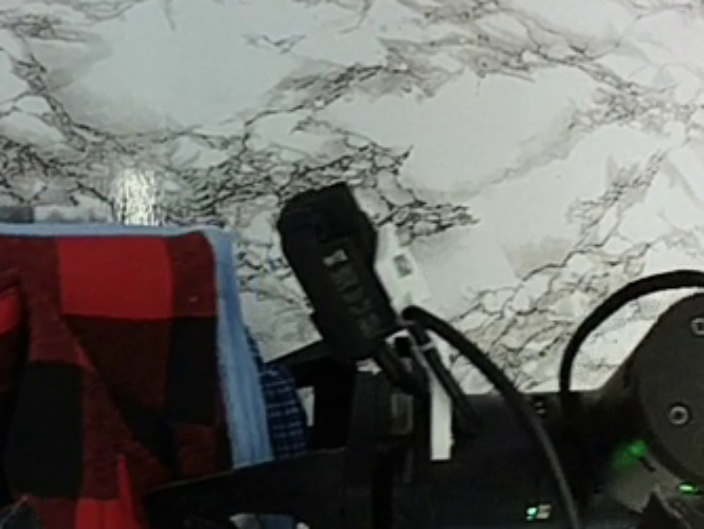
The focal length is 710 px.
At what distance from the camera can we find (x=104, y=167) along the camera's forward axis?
33.2cm

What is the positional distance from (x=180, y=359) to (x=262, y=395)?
0.140ft

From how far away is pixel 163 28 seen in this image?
14.22 inches

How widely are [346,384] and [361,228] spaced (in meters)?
0.093

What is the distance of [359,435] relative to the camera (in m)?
0.226

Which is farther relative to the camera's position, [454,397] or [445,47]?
[445,47]

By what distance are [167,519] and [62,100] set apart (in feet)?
0.697

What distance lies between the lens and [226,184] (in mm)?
358

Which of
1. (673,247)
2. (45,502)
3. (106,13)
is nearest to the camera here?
(45,502)

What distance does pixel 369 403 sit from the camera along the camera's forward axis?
0.235 metres

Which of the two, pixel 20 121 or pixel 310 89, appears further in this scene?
pixel 310 89

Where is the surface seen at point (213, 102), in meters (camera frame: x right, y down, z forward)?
(-0.073, -0.085, 0.365)

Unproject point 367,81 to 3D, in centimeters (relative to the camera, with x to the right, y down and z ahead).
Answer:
(0.9, -10.7, 40.8)

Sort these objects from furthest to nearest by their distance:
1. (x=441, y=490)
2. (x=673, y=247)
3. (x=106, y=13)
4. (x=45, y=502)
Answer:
(x=673, y=247)
(x=106, y=13)
(x=441, y=490)
(x=45, y=502)

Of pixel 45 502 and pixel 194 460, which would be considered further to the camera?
pixel 194 460

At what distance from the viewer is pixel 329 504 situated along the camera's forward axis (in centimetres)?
21.3

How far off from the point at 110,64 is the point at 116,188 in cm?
6.9

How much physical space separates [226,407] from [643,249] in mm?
338

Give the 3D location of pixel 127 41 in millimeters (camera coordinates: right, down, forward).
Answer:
(-120, -117, 351)

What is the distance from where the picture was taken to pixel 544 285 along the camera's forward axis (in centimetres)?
42.7

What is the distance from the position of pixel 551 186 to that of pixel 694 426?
29.5 centimetres

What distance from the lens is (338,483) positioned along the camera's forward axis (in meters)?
0.215

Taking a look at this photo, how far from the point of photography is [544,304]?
424mm
